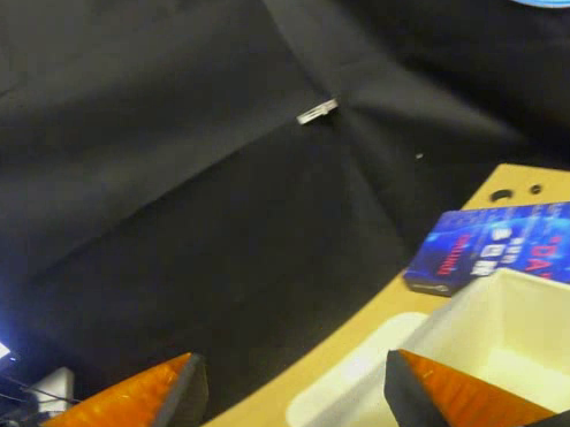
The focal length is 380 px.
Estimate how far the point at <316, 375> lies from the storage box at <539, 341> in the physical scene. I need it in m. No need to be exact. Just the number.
0.30
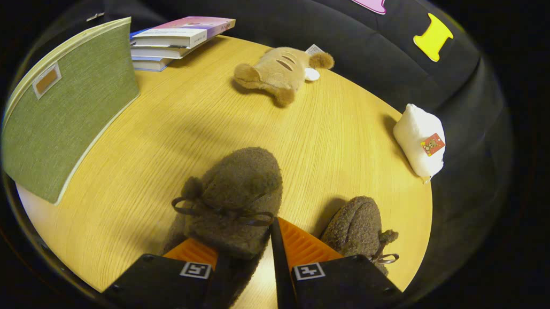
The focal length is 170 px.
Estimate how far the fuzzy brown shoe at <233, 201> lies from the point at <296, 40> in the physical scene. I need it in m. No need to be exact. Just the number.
0.58
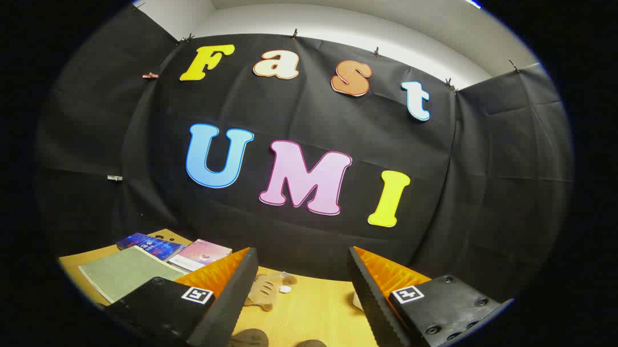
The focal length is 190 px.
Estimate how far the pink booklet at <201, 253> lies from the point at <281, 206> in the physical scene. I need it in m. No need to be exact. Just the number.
0.39
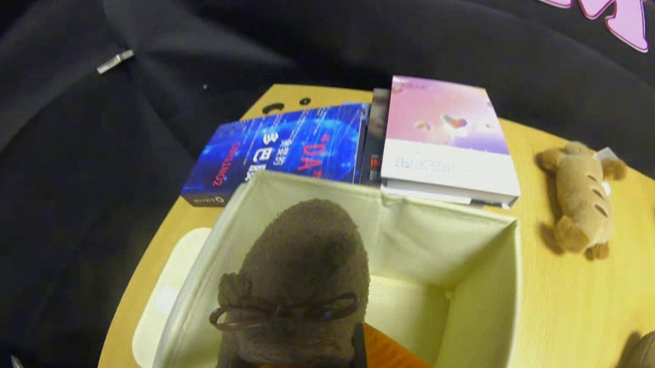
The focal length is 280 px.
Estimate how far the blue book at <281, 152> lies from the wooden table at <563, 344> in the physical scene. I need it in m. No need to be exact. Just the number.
0.48
